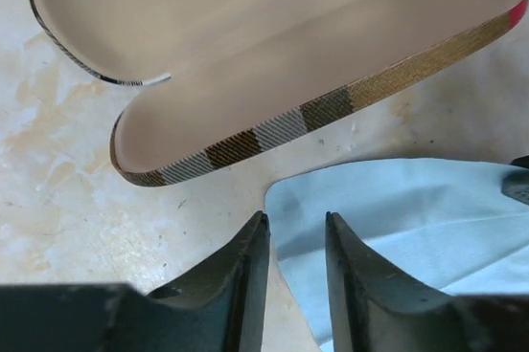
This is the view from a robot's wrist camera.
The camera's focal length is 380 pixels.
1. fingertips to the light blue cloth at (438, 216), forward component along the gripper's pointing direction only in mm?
20 millimetres.
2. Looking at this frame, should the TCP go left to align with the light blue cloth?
No.
